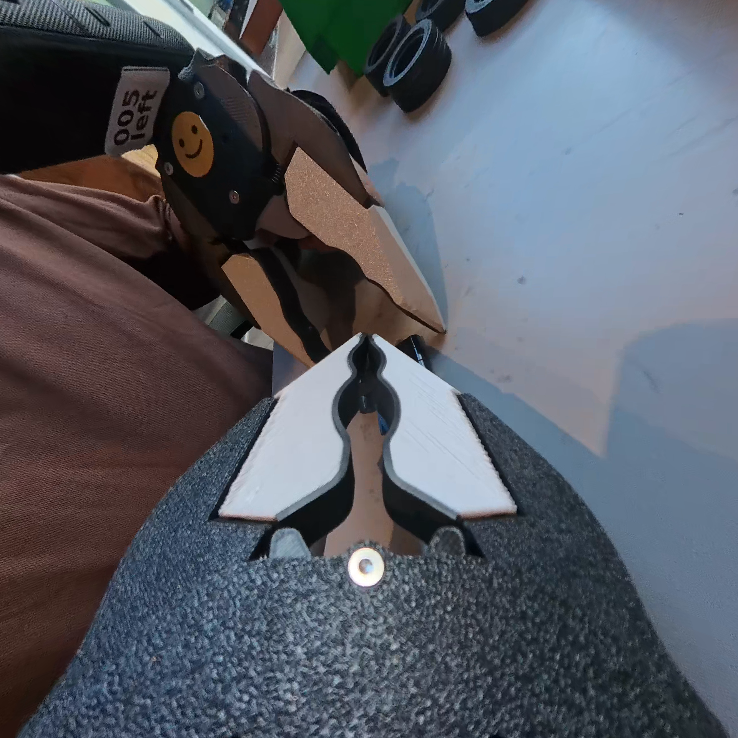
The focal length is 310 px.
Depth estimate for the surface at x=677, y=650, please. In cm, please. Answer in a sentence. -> The surface at x=677, y=650 sits 7.6cm from the camera.
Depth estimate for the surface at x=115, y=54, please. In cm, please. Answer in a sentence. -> The surface at x=115, y=54 sits 10.6cm from the camera.
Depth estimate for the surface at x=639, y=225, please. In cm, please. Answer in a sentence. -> The surface at x=639, y=225 sits 10.5cm from the camera.
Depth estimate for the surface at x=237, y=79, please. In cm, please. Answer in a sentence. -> The surface at x=237, y=79 sits 13.1cm from the camera.
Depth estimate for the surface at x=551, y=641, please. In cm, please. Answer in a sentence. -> The surface at x=551, y=641 sits 4.4cm from the camera.
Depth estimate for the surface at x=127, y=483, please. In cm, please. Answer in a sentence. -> The surface at x=127, y=483 sits 21.0cm from the camera.
